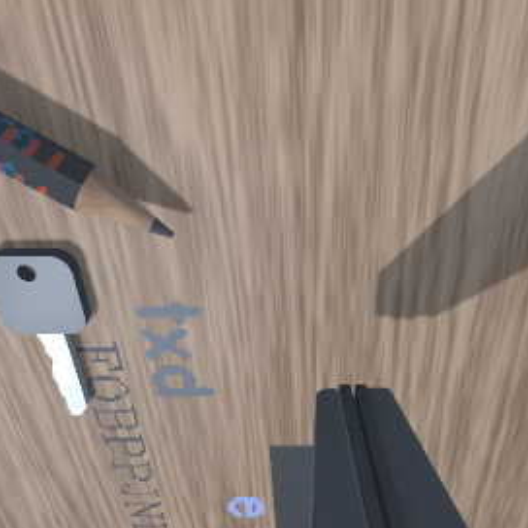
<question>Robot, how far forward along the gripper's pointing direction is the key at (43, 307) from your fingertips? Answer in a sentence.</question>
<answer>Ignoring sideways offset, the key at (43, 307) is ahead of the fingertips along the approach axis by 0.020 m.</answer>
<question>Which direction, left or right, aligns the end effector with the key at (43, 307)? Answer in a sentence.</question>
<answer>Relative to my fingers, the key at (43, 307) is on my left.</answer>
